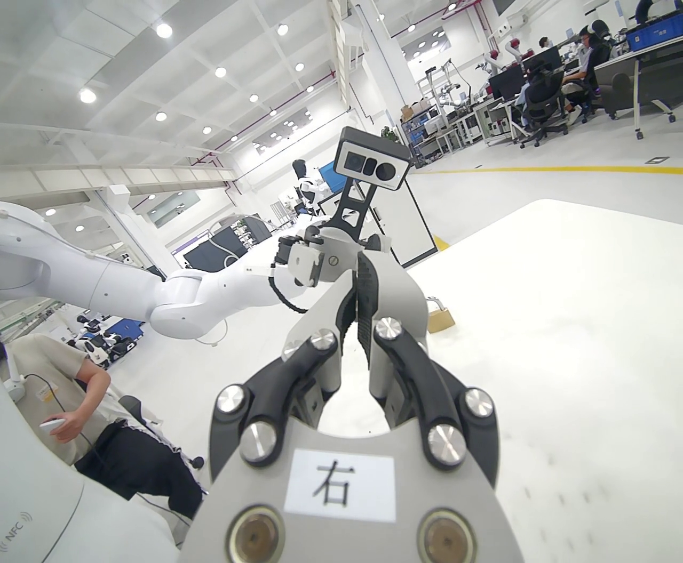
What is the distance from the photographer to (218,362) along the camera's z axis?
283.1 cm

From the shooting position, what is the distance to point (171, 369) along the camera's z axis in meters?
3.466

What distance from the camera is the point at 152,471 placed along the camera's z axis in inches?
33.78

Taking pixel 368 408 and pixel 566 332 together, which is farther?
pixel 368 408

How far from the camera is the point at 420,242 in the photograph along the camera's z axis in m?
2.270

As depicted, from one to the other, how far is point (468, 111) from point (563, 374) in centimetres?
606.3

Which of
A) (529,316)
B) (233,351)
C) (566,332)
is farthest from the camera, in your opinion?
(233,351)

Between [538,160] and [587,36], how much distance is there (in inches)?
69.57

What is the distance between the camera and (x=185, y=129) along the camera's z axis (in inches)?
200.63

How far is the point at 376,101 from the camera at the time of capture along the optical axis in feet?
19.799

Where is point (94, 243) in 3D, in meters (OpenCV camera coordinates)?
(-5.531, -0.628, 5.235)

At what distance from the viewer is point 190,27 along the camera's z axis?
2838mm

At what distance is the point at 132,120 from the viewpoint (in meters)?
3.972

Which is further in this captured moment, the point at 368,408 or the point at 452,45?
the point at 452,45

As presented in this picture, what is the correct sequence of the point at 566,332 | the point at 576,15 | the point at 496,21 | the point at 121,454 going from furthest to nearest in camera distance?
the point at 496,21
the point at 576,15
the point at 121,454
the point at 566,332

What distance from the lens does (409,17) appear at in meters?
5.211

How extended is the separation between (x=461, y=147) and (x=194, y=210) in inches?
251.69

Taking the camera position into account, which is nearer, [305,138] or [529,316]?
[529,316]

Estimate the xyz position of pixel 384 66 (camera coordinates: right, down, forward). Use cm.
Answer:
(73.9, -383.5, 459.2)

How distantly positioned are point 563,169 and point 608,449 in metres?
3.130

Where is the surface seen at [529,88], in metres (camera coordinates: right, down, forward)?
(2.404, -2.389, 3.131)

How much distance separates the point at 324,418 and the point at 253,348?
250.2 cm

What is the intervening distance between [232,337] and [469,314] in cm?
343.4
